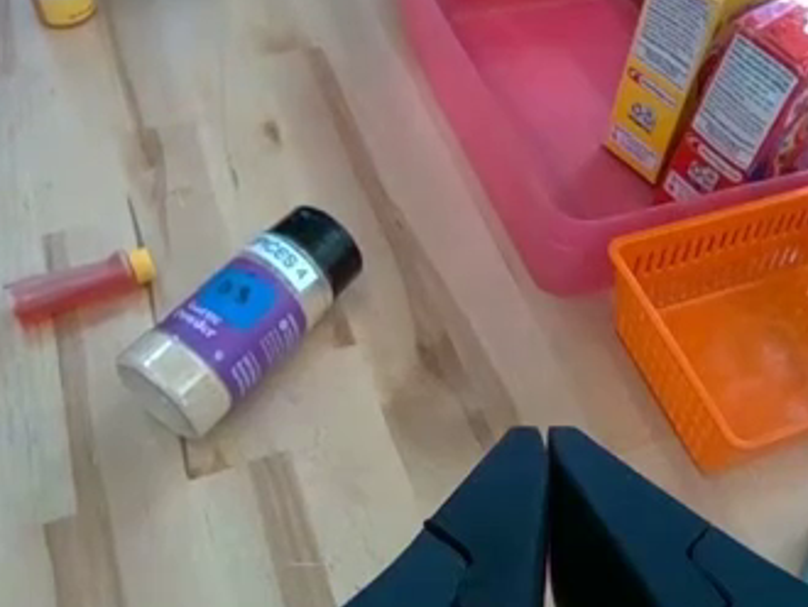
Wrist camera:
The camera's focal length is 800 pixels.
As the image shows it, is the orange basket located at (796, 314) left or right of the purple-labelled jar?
right
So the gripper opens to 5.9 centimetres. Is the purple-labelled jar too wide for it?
no
